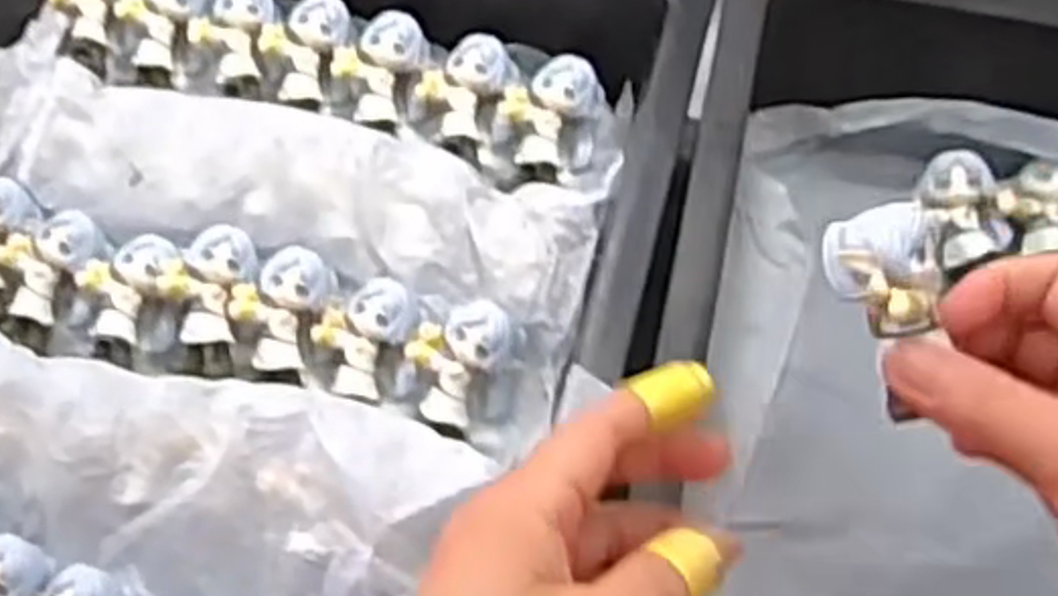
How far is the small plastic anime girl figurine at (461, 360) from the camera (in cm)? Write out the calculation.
Edge pixels: (461, 304), (461, 439)
Physical size: about 5.3 cm
Apparent size = 439 - 304 = 135 px
Focal length: about 1140 px
Depth = focal length * physical size / apparent size = 1140 * 5.3 / 135 = 44.8 cm
